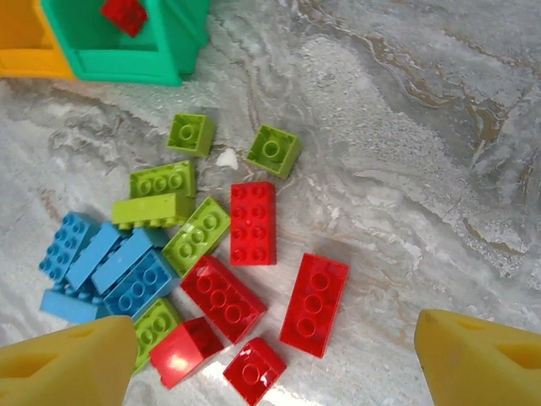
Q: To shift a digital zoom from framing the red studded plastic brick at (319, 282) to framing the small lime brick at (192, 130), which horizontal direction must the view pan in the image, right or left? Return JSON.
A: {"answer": "left"}
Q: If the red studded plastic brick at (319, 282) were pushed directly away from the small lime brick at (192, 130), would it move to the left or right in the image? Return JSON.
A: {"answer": "right"}
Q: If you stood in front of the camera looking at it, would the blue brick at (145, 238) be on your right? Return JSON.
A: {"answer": "yes"}
